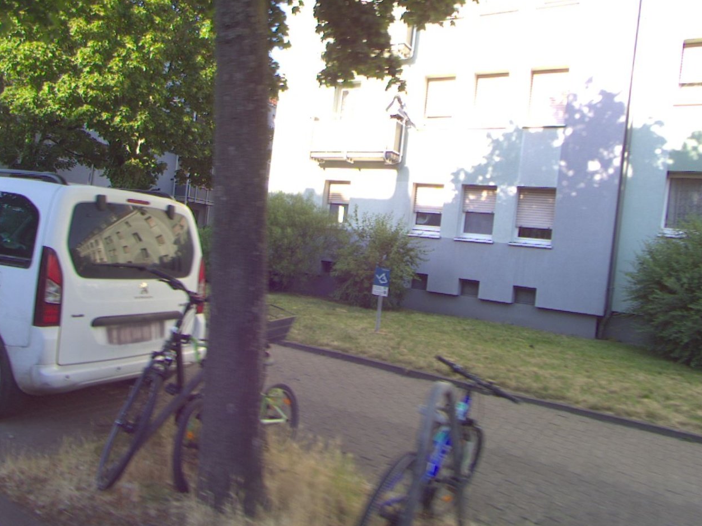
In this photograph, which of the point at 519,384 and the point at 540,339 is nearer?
the point at 519,384

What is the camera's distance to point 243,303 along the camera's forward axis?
2.86m

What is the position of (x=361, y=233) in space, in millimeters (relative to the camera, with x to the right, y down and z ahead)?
(286, -812, 15412)

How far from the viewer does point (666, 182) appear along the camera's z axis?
12.2 meters

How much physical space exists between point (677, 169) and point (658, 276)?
3331 millimetres

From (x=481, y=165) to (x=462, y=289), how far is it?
3.02m

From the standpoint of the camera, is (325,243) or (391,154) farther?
(391,154)

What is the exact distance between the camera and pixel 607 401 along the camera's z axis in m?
6.37

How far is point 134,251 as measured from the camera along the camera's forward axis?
442cm

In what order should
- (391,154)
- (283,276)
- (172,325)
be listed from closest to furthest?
(172,325) → (283,276) → (391,154)

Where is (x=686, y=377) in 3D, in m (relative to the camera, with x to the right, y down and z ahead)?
(5.00, 1.65, 8.34)

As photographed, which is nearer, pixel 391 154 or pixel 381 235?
pixel 381 235

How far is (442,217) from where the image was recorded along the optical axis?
14.2m

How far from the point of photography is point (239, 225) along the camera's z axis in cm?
288

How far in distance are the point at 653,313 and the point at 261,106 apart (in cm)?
887

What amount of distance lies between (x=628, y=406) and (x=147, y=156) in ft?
55.9

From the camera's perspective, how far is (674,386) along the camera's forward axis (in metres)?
7.50

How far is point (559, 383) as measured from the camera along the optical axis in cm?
708

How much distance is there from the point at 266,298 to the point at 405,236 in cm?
1021

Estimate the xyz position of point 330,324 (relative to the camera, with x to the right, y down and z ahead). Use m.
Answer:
(-0.36, 1.02, 9.51)

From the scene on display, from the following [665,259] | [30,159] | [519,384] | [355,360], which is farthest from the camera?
[30,159]

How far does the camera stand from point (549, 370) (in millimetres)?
7597

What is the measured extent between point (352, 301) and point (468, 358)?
517 centimetres
